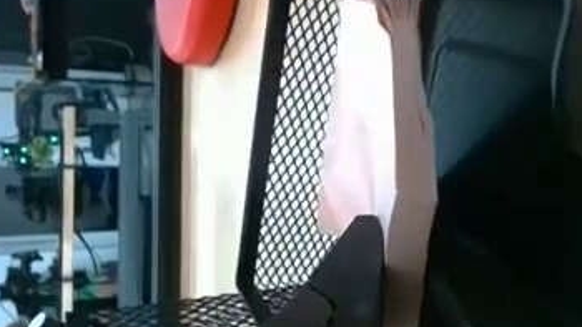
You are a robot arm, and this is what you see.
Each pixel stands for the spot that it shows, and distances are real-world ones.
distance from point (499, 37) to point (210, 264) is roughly 28.8 cm
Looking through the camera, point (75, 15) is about 371.3 cm away.
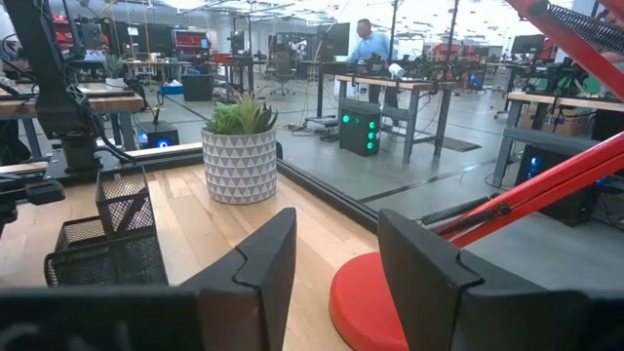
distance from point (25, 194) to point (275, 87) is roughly 448.9 cm
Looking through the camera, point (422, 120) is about 363.6 cm away.
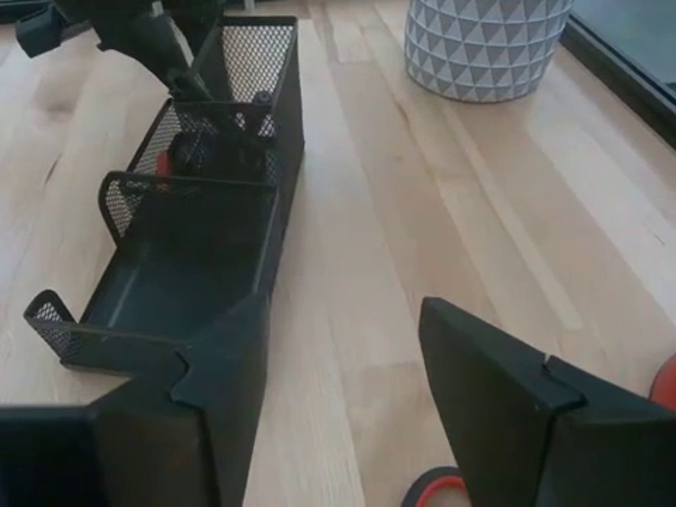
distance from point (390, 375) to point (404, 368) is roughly 0.9 cm
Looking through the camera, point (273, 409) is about 22.6 cm away.
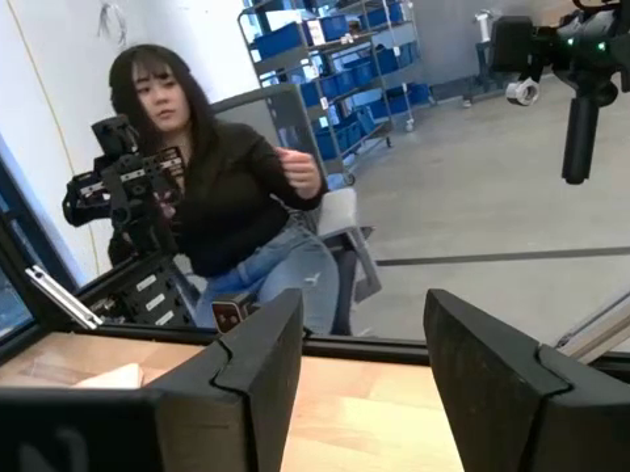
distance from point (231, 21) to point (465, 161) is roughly 178.4 cm
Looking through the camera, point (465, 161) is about 293.4 cm away.
